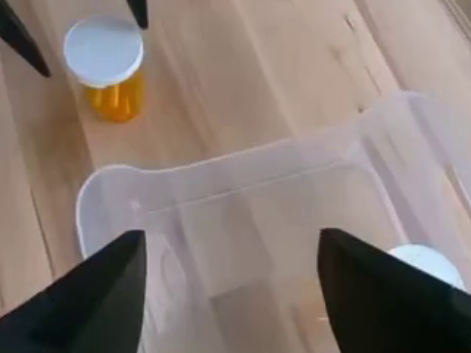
the white cap at pixel <103, 43> real width (cm) ... 4
